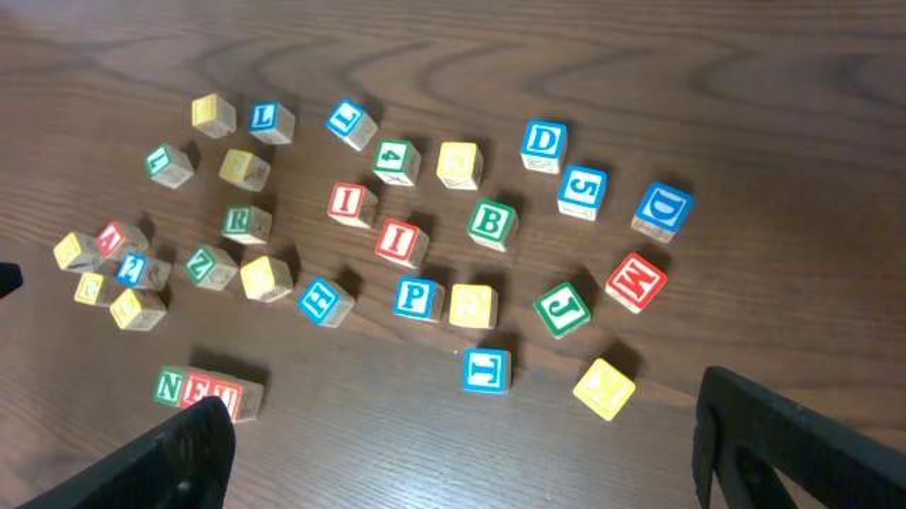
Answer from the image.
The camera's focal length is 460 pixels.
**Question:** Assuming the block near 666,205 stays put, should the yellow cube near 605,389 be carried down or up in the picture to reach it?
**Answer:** Up

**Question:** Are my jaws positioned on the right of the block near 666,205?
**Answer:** No

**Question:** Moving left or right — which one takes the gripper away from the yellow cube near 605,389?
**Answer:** Left

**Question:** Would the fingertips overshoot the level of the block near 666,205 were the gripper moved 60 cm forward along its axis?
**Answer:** Yes

